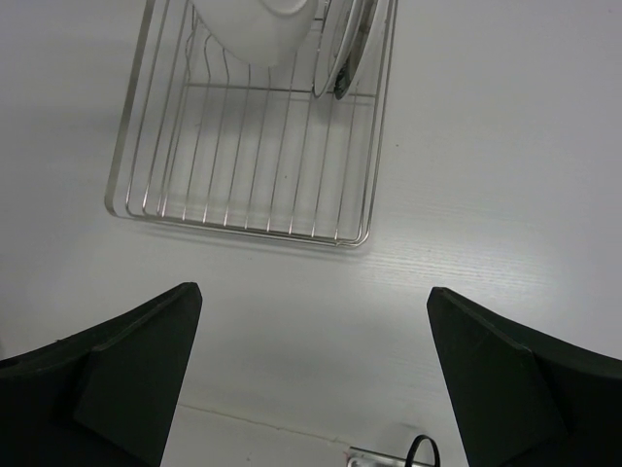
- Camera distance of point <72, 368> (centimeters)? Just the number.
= 7.2
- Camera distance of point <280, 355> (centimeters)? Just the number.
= 49.0
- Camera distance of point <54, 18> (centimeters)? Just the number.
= 61.8
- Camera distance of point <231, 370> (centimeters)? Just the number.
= 49.7
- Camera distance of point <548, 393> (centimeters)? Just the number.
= 7.2
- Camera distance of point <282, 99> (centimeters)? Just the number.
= 53.8
